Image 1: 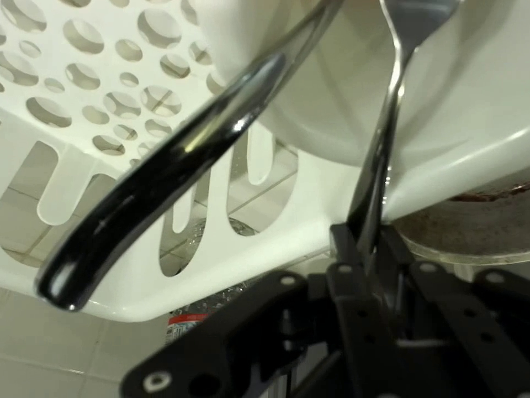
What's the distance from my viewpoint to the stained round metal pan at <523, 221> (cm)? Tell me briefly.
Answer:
I'd estimate 28.8 centimeters.
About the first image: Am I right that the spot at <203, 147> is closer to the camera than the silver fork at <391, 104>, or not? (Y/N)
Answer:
Y
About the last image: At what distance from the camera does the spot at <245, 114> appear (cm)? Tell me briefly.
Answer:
It's roughly 11.9 centimeters from the lens.
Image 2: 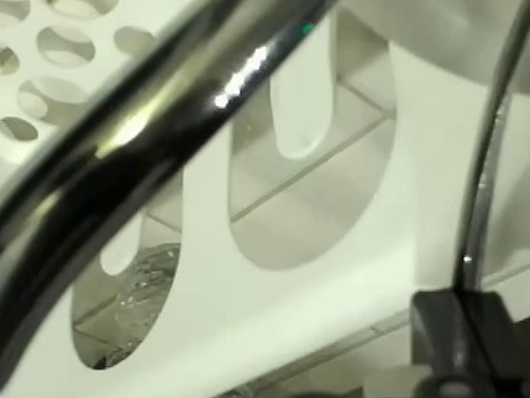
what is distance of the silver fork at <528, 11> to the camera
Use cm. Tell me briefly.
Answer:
15.2 centimeters from the camera.
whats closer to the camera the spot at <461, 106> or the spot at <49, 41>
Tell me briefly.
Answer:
Pretty sure it's the spot at <461, 106>.
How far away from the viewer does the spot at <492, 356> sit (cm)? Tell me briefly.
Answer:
Maybe 13.7 centimeters.
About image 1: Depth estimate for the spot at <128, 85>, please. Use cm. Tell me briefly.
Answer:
27.0 centimeters or so.
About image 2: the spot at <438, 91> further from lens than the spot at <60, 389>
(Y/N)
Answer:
N
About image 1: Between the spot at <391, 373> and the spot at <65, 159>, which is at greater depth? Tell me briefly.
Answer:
The spot at <65, 159>, I'd say.
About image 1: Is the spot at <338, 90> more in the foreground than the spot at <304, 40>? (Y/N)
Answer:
N
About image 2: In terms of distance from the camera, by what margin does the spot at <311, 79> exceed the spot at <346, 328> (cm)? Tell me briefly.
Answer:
The spot at <311, 79> is farther by 5.0 centimeters.
